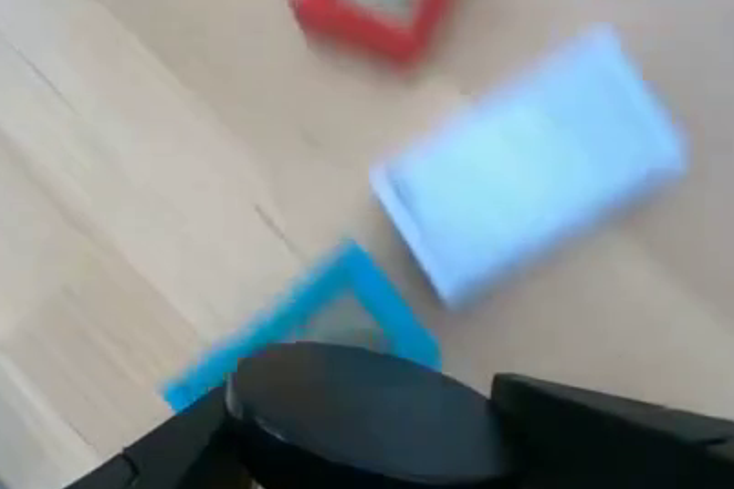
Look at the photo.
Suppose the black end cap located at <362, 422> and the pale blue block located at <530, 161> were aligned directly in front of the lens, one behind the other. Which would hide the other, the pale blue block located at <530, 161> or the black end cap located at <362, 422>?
The black end cap
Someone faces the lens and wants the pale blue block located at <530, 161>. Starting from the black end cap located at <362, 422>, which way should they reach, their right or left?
Left
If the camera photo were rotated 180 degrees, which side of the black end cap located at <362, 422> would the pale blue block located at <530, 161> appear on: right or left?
Left
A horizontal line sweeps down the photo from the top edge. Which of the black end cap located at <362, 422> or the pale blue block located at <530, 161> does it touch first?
The pale blue block
